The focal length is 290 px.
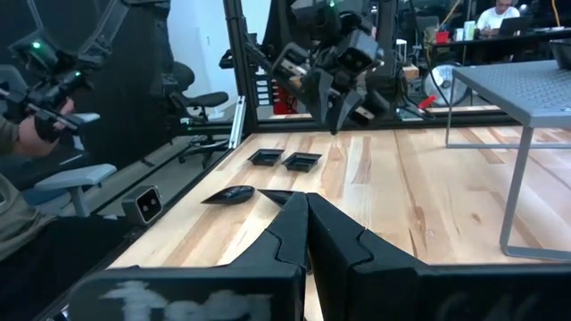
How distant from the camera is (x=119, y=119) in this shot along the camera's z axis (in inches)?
104.27

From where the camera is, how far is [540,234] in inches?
12.72

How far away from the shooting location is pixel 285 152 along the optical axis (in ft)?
2.162

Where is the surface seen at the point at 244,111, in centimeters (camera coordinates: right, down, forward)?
(-11.1, -13.6, 79.5)

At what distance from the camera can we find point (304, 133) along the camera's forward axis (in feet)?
2.536

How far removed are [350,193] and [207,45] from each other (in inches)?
140.27

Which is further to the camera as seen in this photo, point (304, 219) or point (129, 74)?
point (129, 74)

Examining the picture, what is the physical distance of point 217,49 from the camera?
360.5 centimetres

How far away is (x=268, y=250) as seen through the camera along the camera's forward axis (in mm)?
64

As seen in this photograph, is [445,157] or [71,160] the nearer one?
[445,157]

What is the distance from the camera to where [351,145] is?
2.122 feet

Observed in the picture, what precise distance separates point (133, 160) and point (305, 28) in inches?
111.61

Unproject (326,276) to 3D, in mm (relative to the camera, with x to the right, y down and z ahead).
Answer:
(11, 31, 78)

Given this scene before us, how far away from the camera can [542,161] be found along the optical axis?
1.538 ft

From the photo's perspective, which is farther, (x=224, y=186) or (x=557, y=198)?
(x=224, y=186)

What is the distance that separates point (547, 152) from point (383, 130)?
12.18 inches

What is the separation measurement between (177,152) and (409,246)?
10.150 ft

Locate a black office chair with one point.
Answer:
(193, 102)
